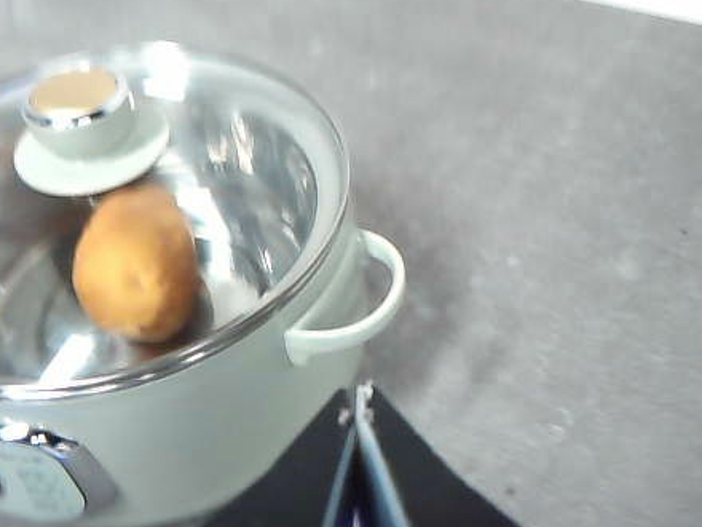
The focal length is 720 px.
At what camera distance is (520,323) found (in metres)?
0.457

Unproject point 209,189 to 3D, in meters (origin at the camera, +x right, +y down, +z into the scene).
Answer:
(-0.089, -0.047, 0.454)

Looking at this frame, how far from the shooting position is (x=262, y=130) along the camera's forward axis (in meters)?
0.411

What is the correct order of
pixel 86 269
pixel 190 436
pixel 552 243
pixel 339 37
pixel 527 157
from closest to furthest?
pixel 190 436 < pixel 86 269 < pixel 552 243 < pixel 527 157 < pixel 339 37

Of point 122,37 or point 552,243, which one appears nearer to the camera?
point 552,243

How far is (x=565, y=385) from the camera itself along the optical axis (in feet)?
1.387

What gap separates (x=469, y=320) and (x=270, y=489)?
1.250ft

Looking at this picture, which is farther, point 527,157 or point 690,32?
point 690,32

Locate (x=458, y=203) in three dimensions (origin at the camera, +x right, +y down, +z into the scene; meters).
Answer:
(0.081, -0.045, 0.537)

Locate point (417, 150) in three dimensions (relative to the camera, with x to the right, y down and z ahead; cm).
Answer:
(5.4, -9.1, 58.3)

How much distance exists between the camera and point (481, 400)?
1.379 ft

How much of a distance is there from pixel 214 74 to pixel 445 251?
19.9 centimetres

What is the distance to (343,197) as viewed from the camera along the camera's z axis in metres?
0.340

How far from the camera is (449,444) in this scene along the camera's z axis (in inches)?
15.84

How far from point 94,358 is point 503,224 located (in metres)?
0.290

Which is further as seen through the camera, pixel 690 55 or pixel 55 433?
pixel 690 55

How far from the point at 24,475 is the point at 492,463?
0.232m

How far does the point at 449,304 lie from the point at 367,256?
0.133 meters

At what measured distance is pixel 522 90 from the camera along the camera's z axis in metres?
0.629

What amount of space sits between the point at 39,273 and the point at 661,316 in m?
0.387

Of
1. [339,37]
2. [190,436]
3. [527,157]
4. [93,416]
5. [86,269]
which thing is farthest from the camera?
[339,37]

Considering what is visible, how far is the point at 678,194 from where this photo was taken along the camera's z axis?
0.526m

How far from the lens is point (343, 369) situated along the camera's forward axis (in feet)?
1.235
